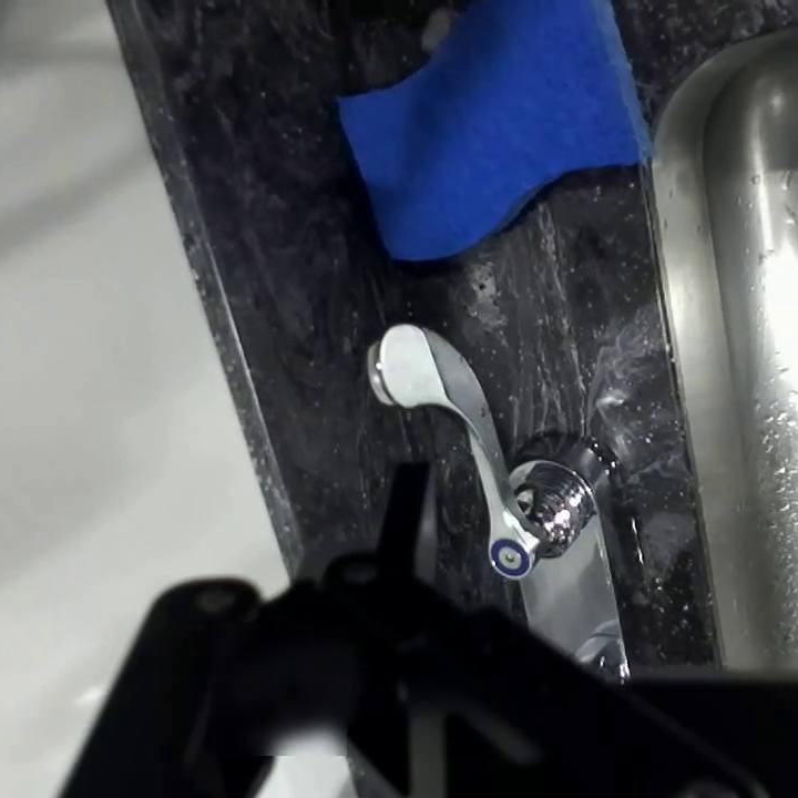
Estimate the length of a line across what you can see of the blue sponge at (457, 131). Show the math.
True span ~ 11.2 cm
Opposite edges: (362, 180), (622, 49)
Span in pixels = sqrt((622 - 362)**2 + (180 - 49)**2) = 291 px
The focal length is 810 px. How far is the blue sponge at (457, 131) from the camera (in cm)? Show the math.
Distance from the camera = focal length * true span / span in pixels = 810 * 11.2 / 291 = 31.2 cm
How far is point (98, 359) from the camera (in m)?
0.248
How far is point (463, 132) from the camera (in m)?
0.305
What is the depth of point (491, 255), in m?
0.345
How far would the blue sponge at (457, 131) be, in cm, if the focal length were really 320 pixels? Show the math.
Distance from the camera = focal length * true span / span in pixels = 320 * 11.2 / 291 = 12.3 cm
